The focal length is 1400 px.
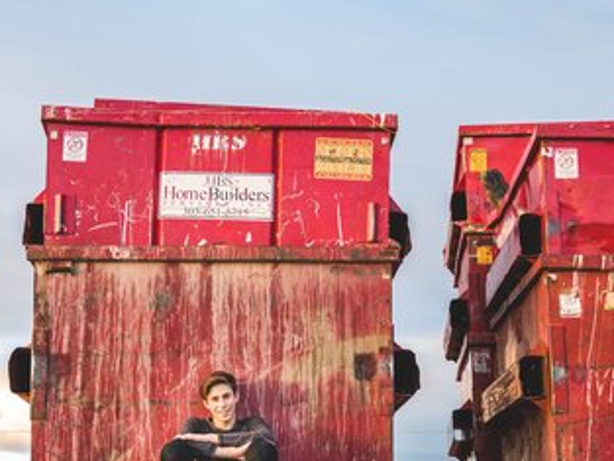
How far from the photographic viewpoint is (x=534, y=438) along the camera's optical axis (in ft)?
26.1

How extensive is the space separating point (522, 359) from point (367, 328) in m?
0.84

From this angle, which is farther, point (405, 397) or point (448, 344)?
point (448, 344)

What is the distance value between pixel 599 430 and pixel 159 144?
282 cm

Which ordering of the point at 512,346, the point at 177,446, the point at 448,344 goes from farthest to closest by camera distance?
the point at 448,344, the point at 512,346, the point at 177,446

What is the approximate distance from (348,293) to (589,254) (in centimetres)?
131

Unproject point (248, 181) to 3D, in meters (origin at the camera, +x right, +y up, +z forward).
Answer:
(-0.33, 0.27, 7.71)

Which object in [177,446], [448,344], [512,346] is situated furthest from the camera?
[448,344]

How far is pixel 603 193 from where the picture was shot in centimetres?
759

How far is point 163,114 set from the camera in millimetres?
7702

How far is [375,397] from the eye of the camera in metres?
7.45

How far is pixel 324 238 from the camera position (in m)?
7.64

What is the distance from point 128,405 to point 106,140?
4.78 ft

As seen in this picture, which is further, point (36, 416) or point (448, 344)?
point (448, 344)

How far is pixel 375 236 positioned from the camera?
25.0ft

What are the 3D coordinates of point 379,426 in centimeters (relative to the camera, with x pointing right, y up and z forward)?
(39, -104, 742)

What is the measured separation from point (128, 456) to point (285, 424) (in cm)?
85

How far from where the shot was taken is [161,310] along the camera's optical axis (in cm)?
747

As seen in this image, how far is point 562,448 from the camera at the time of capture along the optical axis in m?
7.27

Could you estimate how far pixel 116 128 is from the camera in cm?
765

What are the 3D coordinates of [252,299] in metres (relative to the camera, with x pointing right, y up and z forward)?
(-0.30, -0.37, 7.50)

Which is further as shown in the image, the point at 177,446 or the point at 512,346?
the point at 512,346

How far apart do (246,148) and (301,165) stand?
320mm
